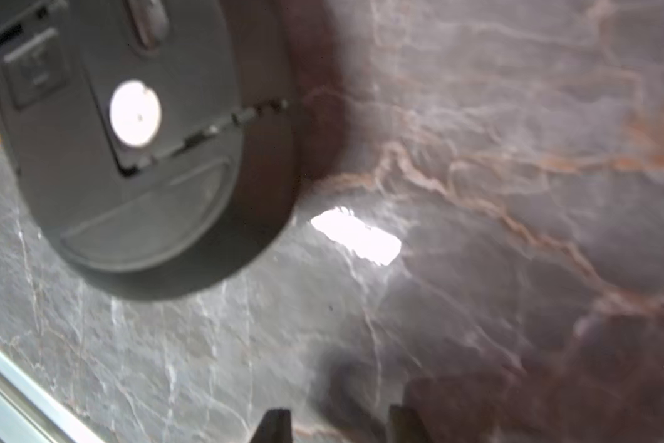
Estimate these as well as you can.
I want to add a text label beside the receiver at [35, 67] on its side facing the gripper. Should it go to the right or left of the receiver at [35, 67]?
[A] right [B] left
[A] right
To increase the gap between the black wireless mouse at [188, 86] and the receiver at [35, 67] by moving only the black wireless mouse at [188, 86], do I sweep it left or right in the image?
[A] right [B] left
[A] right
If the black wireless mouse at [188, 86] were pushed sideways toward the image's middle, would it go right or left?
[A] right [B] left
[A] right
